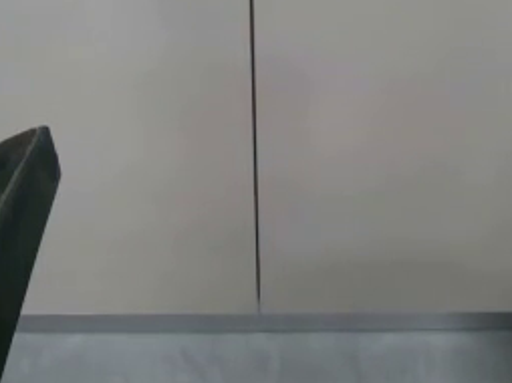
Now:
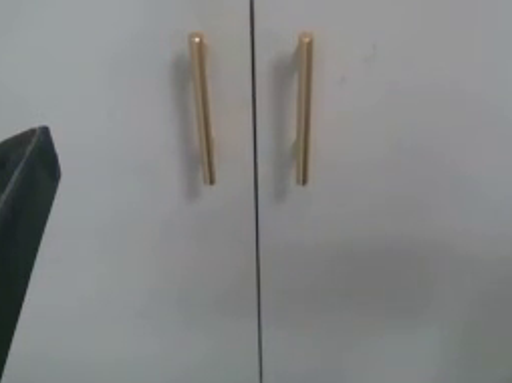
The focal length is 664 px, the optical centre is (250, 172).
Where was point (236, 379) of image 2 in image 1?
[228, 269]
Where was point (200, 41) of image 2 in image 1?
out of view
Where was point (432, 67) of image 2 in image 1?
out of view
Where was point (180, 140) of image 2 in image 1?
out of view
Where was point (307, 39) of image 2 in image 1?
out of view
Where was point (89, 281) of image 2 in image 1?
[41, 114]
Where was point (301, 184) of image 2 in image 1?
out of view
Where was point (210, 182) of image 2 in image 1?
out of view
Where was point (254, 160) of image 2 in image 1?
out of view
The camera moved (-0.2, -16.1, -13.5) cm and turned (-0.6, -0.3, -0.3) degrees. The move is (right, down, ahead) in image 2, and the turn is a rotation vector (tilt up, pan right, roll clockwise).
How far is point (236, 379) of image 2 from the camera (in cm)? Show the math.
In image 1: (228, 269)
Lens distortion: small
Without the rotation = (228, 269) rotated by (0.6, 0.3, 0.3) degrees = (231, 262)
Parallax in y = 262 - 379 = -117 px
Pixels from centre = 262 - 172 = 90 px
Depth = (focal length * move down - pixels from centre * move ahead) / parallax = (664 * (-16.1) - 90 * (-13.5)) / (-117) = (-10690.4 - (-1215)) / (-117) = -9475.4 / (-117) = 81.0 cm
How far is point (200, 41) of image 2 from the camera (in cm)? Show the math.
In image 1: out of view, so can't triangulate
Estimated depth ≈ 46.4 cm
